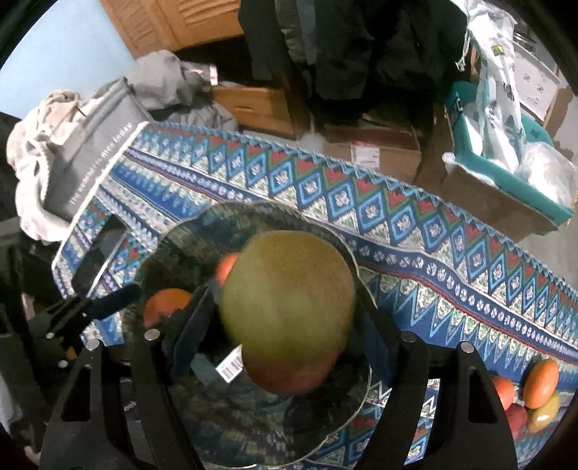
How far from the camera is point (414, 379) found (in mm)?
49

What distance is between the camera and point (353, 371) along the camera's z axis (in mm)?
143

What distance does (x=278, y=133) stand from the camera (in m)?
0.754

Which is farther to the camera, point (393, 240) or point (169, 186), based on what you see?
point (169, 186)

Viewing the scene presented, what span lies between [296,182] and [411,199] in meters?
0.127

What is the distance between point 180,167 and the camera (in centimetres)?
30.8

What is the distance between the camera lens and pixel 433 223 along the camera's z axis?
0.174 metres

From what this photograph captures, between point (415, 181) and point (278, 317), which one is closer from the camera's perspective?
point (278, 317)

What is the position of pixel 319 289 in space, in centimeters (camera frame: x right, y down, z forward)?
(1.5, 2.1, 8.1)

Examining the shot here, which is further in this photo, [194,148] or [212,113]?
[212,113]

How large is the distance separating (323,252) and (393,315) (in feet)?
0.359

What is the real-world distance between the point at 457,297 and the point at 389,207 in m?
0.115

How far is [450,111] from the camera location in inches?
11.62

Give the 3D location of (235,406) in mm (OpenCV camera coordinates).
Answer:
(-43, 168, 166)

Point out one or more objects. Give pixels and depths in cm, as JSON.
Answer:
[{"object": "red apple", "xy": [289, 379], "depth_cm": 7.8}, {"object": "big green fruit", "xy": [289, 293], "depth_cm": 7.9}]

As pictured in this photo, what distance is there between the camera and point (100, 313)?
0.438 feet

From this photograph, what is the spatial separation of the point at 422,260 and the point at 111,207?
458 mm

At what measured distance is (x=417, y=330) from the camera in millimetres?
145
